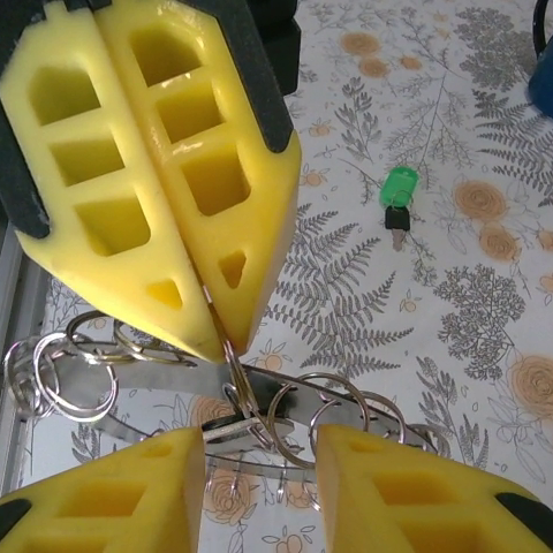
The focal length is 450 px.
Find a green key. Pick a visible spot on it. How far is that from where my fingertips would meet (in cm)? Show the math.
Where the fingertips would meet: pixel (261, 447), depth ≈ 9.3 cm
Green key: pixel (396, 192), depth ≈ 33.8 cm
Ahead = object depth − fingertip depth = 33.8 − 9.3 = 24.5 cm
Right of the fingertips ≈ 10.5 cm
Down from the fingertips ≈ -9.8 cm
Total distance = √(ahead² + right² + down²) = √(24.5² + 10.5² + (-9.8)²) = 28.4 cm
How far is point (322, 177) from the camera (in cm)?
35.7
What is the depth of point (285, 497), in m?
0.239
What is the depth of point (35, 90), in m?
0.076
